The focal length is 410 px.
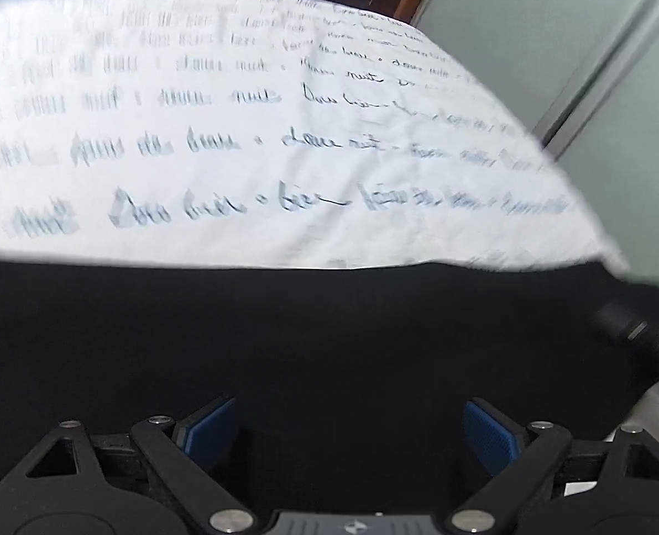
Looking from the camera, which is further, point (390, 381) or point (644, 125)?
point (644, 125)

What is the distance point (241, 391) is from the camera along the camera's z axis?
0.182 meters

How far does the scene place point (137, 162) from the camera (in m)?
0.253

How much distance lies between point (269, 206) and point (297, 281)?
6.3 centimetres

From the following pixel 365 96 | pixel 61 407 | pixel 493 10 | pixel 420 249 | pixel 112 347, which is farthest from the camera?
pixel 493 10

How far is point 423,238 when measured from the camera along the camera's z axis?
0.294m

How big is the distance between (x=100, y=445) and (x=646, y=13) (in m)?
1.058

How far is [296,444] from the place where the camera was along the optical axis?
17.3 cm

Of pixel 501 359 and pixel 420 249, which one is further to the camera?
pixel 420 249

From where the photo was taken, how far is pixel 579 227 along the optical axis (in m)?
0.392

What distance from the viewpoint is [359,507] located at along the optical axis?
16.1cm

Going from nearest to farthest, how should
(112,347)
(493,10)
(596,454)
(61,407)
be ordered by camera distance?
1. (596,454)
2. (61,407)
3. (112,347)
4. (493,10)

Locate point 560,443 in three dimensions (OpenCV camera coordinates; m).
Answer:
(0.054, 0.041, 0.079)

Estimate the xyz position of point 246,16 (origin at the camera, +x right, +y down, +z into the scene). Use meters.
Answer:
(-0.118, -0.347, 0.481)

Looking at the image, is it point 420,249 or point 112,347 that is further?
point 420,249

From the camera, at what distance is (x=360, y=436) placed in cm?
18.4

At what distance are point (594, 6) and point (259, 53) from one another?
2.768 ft

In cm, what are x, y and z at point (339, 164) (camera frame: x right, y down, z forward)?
(0.7, -8.1, 31.5)

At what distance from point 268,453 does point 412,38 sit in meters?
0.692

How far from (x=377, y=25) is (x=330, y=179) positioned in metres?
0.489

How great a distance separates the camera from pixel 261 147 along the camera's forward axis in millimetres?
300

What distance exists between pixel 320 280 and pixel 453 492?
0.136 meters

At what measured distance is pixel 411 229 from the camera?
29.6cm
